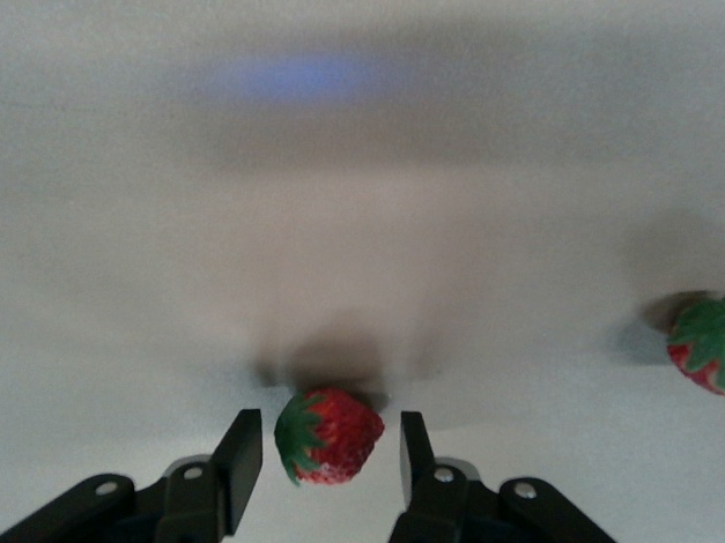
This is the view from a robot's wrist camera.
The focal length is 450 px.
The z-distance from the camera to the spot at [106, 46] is 0.10 meters.
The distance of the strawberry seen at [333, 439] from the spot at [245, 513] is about 0.09 meters.
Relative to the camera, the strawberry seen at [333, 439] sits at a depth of 0.14 meters.
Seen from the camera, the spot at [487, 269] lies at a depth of 0.14 meters.
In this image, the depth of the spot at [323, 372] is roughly 0.16 meters.
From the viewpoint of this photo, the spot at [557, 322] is 0.15 meters away.
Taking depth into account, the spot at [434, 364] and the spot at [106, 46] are 0.13 meters apart.
